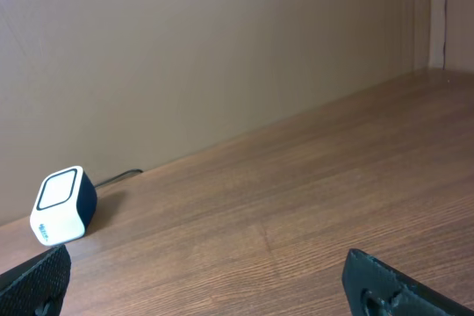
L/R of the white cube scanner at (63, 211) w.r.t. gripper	left
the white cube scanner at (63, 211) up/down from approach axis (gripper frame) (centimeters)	20.4 down
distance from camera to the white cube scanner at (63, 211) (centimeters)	46.8
